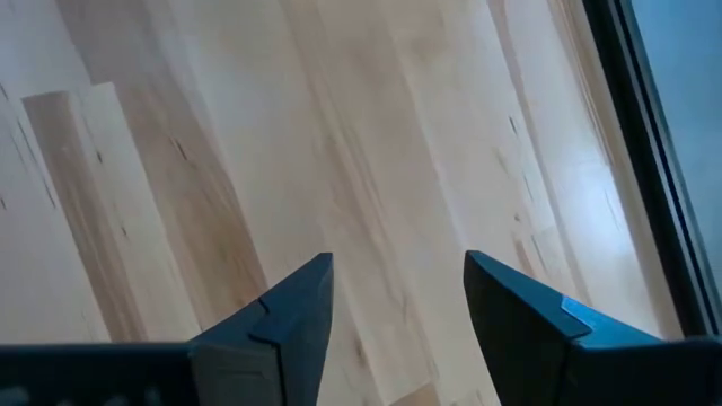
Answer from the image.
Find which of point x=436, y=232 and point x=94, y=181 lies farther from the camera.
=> point x=436, y=232
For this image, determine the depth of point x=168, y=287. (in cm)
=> 21.3
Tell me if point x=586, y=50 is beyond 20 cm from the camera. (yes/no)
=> Yes
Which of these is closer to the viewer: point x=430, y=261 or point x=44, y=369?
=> point x=44, y=369
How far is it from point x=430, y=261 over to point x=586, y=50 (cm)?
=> 22.9
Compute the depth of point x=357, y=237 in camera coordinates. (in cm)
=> 24.7
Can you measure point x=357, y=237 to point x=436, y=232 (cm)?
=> 5.9
